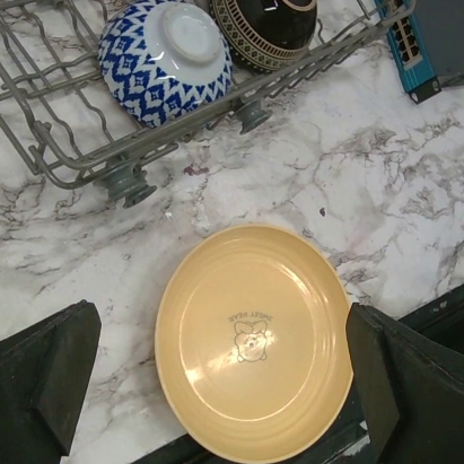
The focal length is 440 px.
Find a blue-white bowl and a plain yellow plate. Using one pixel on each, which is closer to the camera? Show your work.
Blue-white bowl: at (164, 55), depth ~ 33.2 cm
Plain yellow plate: at (252, 350), depth ~ 39.3 cm
Comparison: 33.2 < 39.3
Closer: blue-white bowl
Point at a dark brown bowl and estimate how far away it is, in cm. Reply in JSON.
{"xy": [266, 19], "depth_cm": 39.4}
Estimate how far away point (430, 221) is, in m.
0.554
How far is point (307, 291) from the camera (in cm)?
42.9
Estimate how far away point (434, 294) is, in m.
0.535
